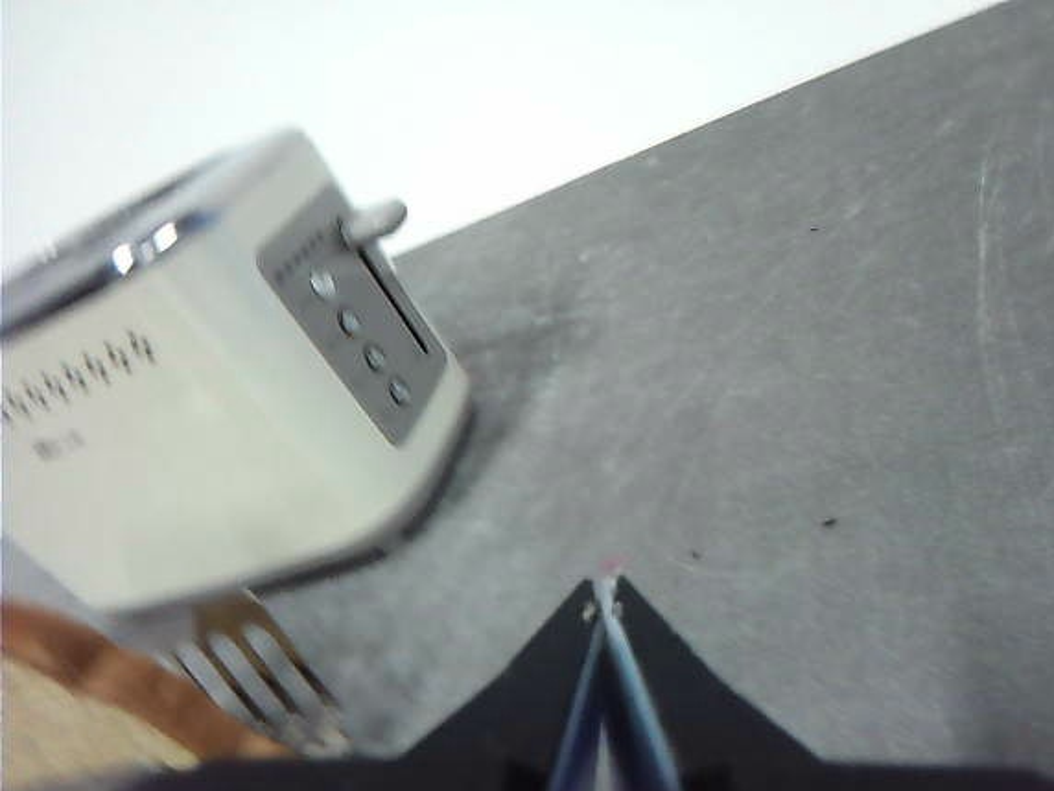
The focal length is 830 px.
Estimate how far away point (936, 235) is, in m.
0.419
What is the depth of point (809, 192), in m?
0.529
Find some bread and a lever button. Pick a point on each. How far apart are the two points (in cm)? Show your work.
Bread: pixel (72, 710), depth ≈ 25.6 cm
Lever button: pixel (382, 216), depth ≈ 39.3 cm
Gap across the image ≈ 19.8 cm
Depth gap = 39.3 − 25.6 = 13.7 cm
Total distance = √(gap across the image² + depth gap²) = √(19.8² + 13.7²) = 24.1 cm
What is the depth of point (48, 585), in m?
0.592
